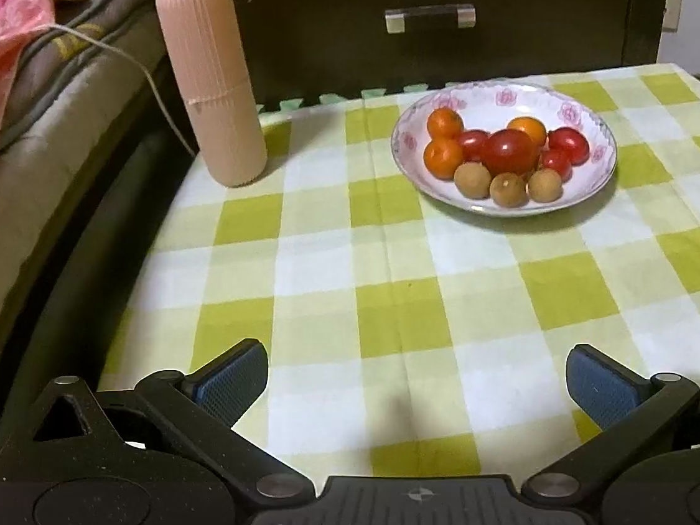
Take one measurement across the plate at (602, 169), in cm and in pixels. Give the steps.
True size ≈ 17.9 cm
Opposite edges: (391, 149), (616, 149)
Apparent size = 616 - 391 = 225 px
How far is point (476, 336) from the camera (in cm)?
27.4
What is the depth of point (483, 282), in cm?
30.3
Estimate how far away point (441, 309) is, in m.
0.29
